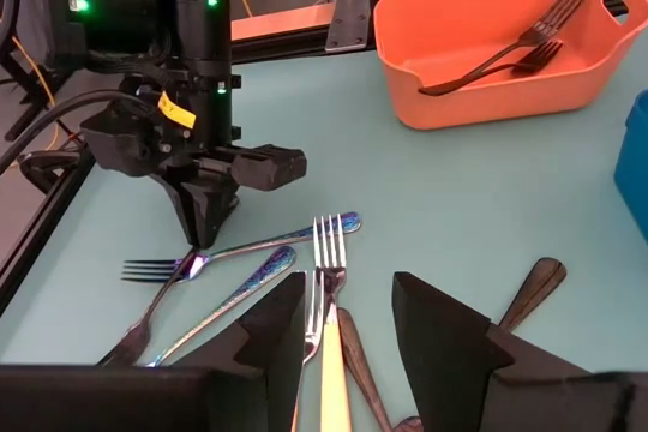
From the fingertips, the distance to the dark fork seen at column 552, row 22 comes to 0.41 m.
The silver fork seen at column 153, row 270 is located 0.28 m from the end effector's fingertips.
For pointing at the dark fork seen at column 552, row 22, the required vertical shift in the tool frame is up.
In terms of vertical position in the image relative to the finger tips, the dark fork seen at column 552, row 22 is further up.
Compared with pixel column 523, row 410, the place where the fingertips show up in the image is higher.
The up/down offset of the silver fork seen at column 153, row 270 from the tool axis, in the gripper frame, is 0.10 m down.
